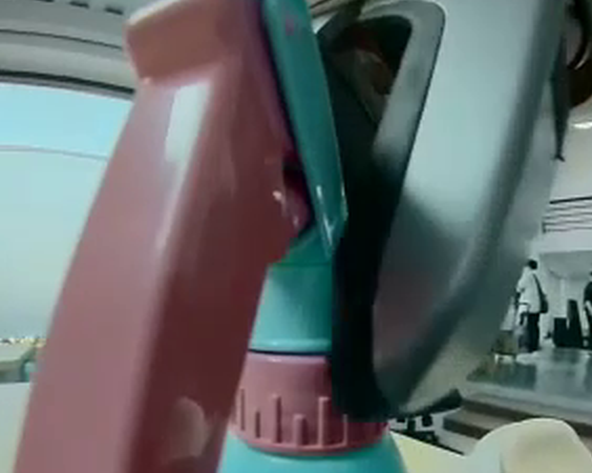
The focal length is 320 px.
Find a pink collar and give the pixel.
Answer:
(288, 417)

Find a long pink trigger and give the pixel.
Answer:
(133, 434)

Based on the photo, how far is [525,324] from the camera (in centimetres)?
374.9

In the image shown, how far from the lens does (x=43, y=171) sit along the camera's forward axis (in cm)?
195.7

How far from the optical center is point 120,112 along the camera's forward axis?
2.347 m

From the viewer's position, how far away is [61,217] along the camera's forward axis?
6.491 feet

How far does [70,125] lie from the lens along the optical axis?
211.9 centimetres

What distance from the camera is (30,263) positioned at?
179.8 cm

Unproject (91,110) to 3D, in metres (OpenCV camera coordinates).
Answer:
(-1.499, -1.022, 2.220)

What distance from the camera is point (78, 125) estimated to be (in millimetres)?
2154

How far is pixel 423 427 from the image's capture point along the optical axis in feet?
5.598
